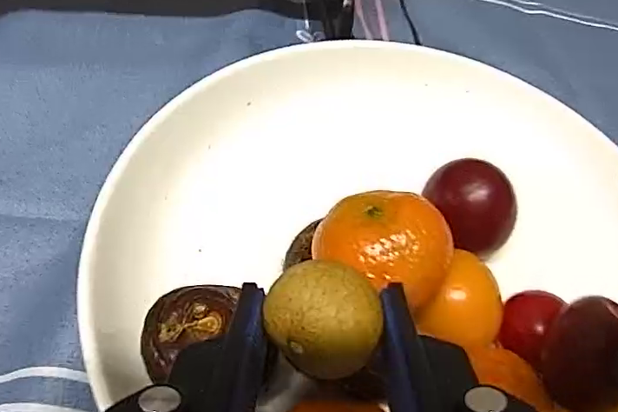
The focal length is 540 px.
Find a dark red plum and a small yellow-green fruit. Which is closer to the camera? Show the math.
Dark red plum: pixel (471, 202), depth ≈ 19.7 cm
Small yellow-green fruit: pixel (324, 316), depth ≈ 10.7 cm
Compare the depths: 10.7 < 19.7
Closer to the camera: small yellow-green fruit
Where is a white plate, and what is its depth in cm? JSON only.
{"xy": [241, 154], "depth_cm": 22.9}
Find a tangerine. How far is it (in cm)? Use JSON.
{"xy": [384, 241], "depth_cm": 15.4}
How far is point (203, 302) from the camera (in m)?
0.160
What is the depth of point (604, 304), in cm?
14.2
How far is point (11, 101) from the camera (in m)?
0.246
